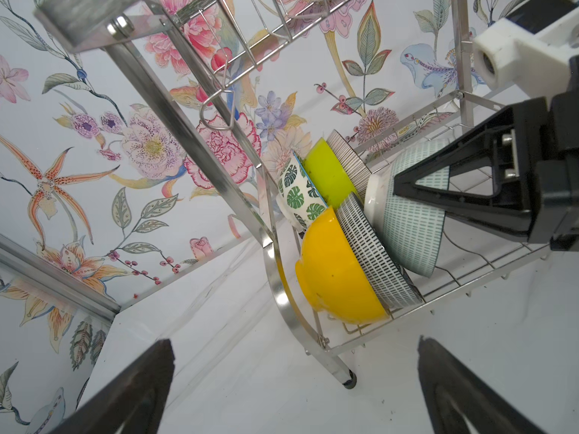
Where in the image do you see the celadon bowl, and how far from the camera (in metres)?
(408, 234), 0.189 metres

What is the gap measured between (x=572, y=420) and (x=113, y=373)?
23.93 inches

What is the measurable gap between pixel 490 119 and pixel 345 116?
366 millimetres

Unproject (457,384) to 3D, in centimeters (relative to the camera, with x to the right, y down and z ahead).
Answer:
(4.9, 4.6, 7.4)

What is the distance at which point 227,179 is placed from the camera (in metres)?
0.198

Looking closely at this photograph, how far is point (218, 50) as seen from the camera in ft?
1.322

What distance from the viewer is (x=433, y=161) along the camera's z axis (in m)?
0.174

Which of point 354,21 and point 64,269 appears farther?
point 64,269

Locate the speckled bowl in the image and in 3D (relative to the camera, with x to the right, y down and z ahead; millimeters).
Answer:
(372,245), at (65, 20, 195)

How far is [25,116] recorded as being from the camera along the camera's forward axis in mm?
408

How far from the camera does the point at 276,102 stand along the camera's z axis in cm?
45.8

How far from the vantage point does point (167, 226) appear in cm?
55.5

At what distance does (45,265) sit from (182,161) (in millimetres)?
363

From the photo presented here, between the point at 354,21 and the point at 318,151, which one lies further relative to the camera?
the point at 354,21

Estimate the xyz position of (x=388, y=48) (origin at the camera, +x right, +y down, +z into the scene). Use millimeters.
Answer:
(175, -279, 437)

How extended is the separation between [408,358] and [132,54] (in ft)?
1.074

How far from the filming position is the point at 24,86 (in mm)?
387

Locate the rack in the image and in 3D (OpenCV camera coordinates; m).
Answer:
[279,300], at (-0.008, 0.063, 0.207)

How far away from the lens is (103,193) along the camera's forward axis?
49.5 centimetres

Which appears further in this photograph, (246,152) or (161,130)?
(161,130)
